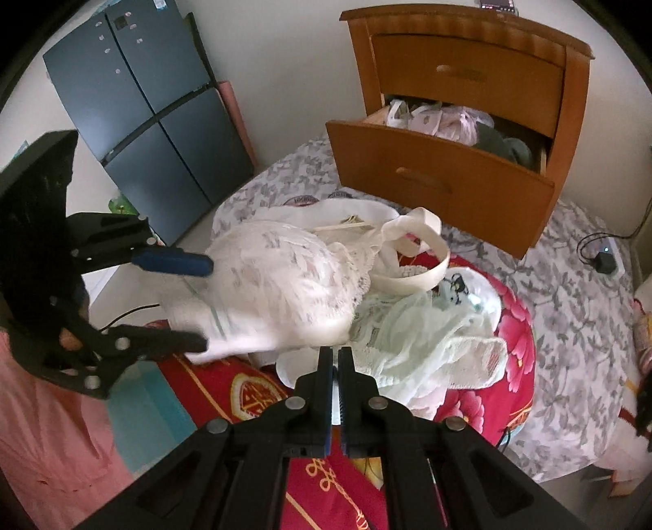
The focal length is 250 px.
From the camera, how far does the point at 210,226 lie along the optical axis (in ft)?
4.817

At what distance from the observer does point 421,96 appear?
0.378 m

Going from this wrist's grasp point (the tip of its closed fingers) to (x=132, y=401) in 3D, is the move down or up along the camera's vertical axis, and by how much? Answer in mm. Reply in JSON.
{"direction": "down", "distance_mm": 32}

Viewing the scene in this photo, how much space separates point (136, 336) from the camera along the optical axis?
3.88 inches

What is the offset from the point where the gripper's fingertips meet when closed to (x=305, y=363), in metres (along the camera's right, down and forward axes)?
(-0.018, 0.013, 0.027)

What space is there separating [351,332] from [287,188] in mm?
674

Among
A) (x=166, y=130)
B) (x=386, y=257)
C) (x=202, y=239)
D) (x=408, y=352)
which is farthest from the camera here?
(x=202, y=239)

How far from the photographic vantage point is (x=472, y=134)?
1.142 ft

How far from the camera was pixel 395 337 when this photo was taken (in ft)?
0.533

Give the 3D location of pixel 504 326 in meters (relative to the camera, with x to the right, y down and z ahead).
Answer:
(0.178, 0.040, 0.209)

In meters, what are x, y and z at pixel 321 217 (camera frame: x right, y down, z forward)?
(-0.012, -0.086, 0.305)

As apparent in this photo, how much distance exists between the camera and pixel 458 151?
0.266 m

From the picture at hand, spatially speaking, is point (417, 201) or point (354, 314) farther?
point (417, 201)

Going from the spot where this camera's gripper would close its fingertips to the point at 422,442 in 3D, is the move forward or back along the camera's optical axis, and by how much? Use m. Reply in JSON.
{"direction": "back", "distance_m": 0.064}

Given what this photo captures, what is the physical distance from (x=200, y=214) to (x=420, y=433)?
1.787 meters

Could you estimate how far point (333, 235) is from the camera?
0.235 metres

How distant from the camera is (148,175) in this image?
1.067 m

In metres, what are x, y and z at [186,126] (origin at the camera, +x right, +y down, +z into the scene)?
(-0.866, -0.961, 1.084)

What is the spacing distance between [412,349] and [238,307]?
0.114m

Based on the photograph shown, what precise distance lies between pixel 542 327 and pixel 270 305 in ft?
1.624

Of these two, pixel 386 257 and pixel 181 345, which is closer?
pixel 181 345

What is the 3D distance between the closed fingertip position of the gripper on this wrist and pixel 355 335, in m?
0.055

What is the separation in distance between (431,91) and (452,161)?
0.229 m

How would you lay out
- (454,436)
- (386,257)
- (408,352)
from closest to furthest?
(454,436) → (408,352) → (386,257)

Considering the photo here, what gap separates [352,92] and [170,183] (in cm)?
115.7

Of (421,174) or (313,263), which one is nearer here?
(313,263)

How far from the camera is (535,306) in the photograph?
0.376m
